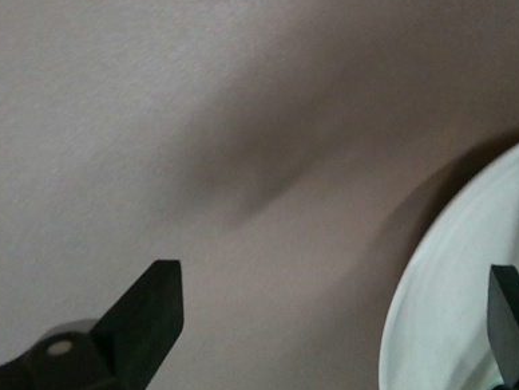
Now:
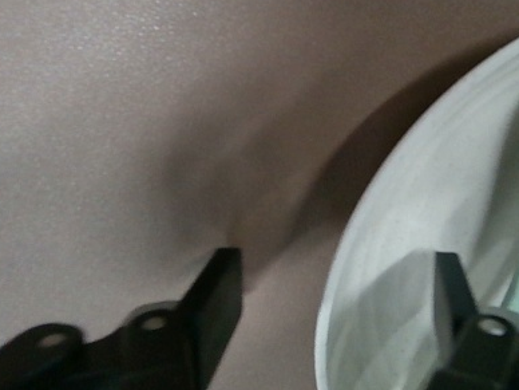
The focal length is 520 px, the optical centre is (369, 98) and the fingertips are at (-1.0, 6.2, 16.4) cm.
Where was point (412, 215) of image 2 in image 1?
[452, 259]
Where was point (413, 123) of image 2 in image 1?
[456, 189]
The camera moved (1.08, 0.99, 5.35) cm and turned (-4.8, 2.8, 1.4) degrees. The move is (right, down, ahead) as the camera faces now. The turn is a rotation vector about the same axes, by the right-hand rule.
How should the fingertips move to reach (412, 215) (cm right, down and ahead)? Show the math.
Same point in image 1: (452, 259)
Lens distortion: small
Corrected for the turn = (452, 259) rotated by (4.8, -2.8, -1.4) degrees = (428, 210)
Shift in x = 428 - 412 = 16 px
Pixels from centre = 428 - 369 = 59 px
Depth = (focal length × move right - pixels from centre × move ahead) / shift = (520 × 1.08 - 59 × 5.35) / 16 = (561.6 - 315.65) / 16 = 245.95 / 16 = 15.4 cm
Right of the camera = (x - centre x) × depth / focal length = (412 - 369) × 15.4 / 520 = 1.3 cm
Down from the camera = (y - centre y) × depth / focal length = (215 - 98) × 15.4 / 520 = 3.5 cm
Offset = (right, down, depth) - fingertips = (1.3, 3.5, 15.4) - (-1.0, 6.2, 16.4) = (2.3, -2.7, -1.0) cm
Between the fingers? no
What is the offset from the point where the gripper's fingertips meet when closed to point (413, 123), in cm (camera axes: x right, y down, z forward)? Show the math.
Same point in image 1: (456, 189)
Lens distortion: small
Corrected for the turn = (456, 189) rotated by (4.8, -2.8, -1.4) degrees = (431, 142)
Shift in y = 142 - 123 = 19 px
Pixels from centre = 142 - 98 = 44 px
Depth = (focal length × move down - pixels from centre × move ahead) / shift = (520 × 0.99 - 44 × 5.35) / 19 = (514.8 - 235.4) / 19 = 279.4 / 19 = 14.7 cm
Right of the camera = (x - centre x) × depth / focal length = (413 - 369) × 14.7 / 520 = 1.2 cm
Down from the camera = (y - centre y) × depth / focal length = (123 - 98) × 14.7 / 520 = 0.7 cm
Offset = (right, down, depth) - fingertips = (1.2, 0.7, 14.7) - (-1.0, 6.2, 16.4) = (2.2, -5.5, -1.7) cm
Between the fingers? no
